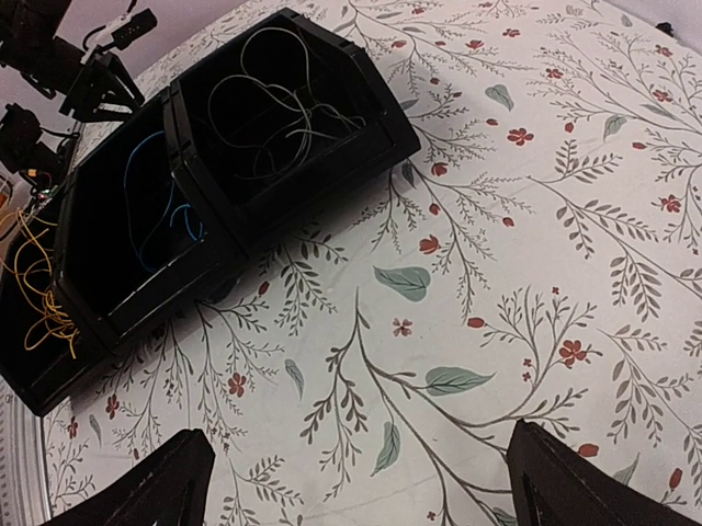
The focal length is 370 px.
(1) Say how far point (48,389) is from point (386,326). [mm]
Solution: 262
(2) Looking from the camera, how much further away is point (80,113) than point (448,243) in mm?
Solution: 125
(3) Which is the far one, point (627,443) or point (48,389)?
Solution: point (48,389)
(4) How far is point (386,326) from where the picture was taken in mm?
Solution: 192
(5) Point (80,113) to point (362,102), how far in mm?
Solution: 341
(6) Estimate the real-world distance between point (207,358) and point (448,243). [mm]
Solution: 162
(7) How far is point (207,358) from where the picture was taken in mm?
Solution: 220
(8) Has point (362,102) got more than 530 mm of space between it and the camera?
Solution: No
